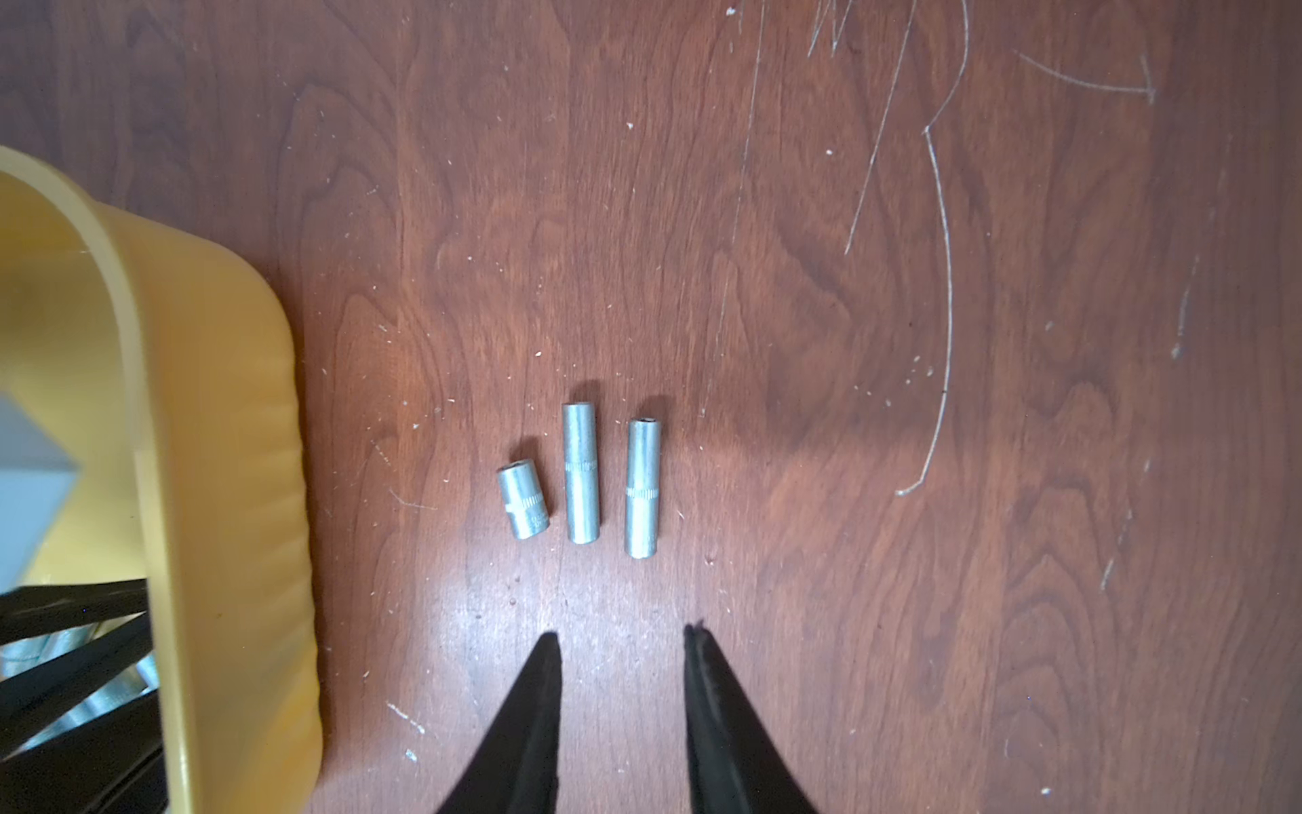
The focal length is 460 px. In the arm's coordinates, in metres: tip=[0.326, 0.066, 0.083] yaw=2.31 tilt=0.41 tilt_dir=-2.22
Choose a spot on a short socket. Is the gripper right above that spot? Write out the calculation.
Short socket: pixel (517, 476)
Going straight down, the gripper lands at: (649, 543)
Offset right in the image ~ -0.046 m
Offset up in the image ~ 0.022 m
Image right, in the arm's axes = (cos(yaw), sin(yaw)) = (cos(2.31), sin(2.31)) = (-0.674, 0.739)
Image up, in the arm's axes = (-sin(yaw), cos(yaw)) = (-0.739, -0.674)
Move = offset right * image right + offset up * image up = -0.046 * (-0.674, 0.739) + 0.022 * (-0.739, -0.674) = (0.015, -0.049) m
New position = tip + move = (0.326, 0.066) + (0.015, -0.049) = (0.341, 0.017) m
Length of the move = sqrt(0.015**2 + (-0.049)**2) = 0.051 m
Lined up (within 0.02 m)? 0.051 >= 0.02, so no
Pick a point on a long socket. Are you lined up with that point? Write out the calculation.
Long socket: pixel (644, 428)
Going straight down, the gripper lands at: (649, 543)
Offset right in the image ~ -0.002 m
Offset up in the image ~ 0.038 m
Image right, in the arm's axes = (cos(yaw), sin(yaw)) = (cos(2.31), sin(2.31)) = (-0.674, 0.739)
Image up, in the arm's axes = (-sin(yaw), cos(yaw)) = (-0.739, -0.674)
Move = offset right * image right + offset up * image up = -0.002 * (-0.674, 0.739) + 0.038 * (-0.739, -0.674) = (-0.027, -0.027) m
New position = tip + move = (0.326, 0.066) + (-0.027, -0.027) = (0.299, 0.039) m
Length of the move = sqrt((-0.027)**2 + (-0.027)**2) = 0.038 m
Lined up (within 0.02 m)? 0.038 >= 0.02, so no
